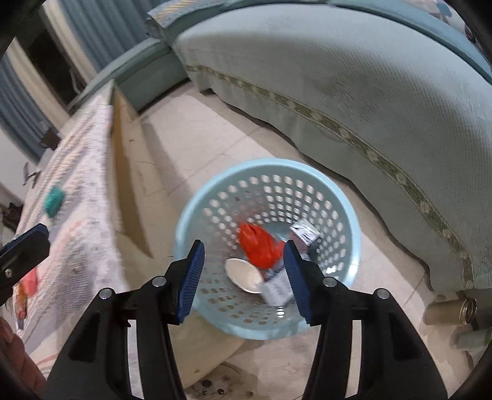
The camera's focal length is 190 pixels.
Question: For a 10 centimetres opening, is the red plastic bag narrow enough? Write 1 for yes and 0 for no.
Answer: 1

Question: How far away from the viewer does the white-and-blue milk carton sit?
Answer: 32.2 centimetres

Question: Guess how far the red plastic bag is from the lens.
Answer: 39.5 centimetres

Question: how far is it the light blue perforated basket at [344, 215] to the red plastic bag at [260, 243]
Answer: 20.2 centimetres

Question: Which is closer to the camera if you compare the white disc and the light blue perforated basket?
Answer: The light blue perforated basket

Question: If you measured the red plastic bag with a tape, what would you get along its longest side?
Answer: 10.8 centimetres

